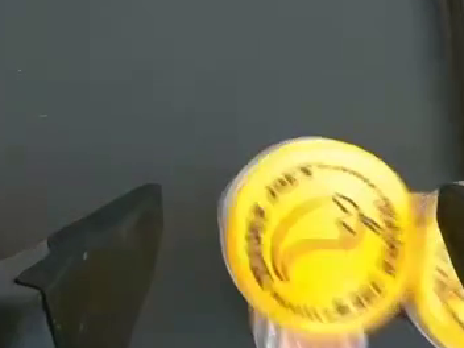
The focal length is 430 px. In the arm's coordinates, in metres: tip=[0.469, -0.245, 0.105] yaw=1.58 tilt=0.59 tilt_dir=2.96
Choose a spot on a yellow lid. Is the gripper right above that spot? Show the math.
Yellow lid: at (318, 218)
Going straight down, the gripper lands at: (301, 201)
Error right in the image ≈ 0.003 m
Error up in the image ≈ -0.004 m
Image right, in the arm's axes = (cos(yaw), sin(yaw)) = (cos(1.58), sin(1.58)) = (-0.009, 1.000)
Image up, in the arm's axes = (-sin(yaw), cos(yaw)) = (-1.000, -0.009)
Move = error right · image right + error up · image up = 0.003 · (-0.009, 1.000) + (-0.004) · (-1.000, -0.009) = (0.004, 0.003) m
New position = tip + move = (0.469, -0.245) + (0.004, 0.003) = (0.473, -0.242) m
Length of the move = √(0.004² + 0.003²) = 0.005 m
Lined up (within 0.02 m)? 0.005 < 0.02, so yes
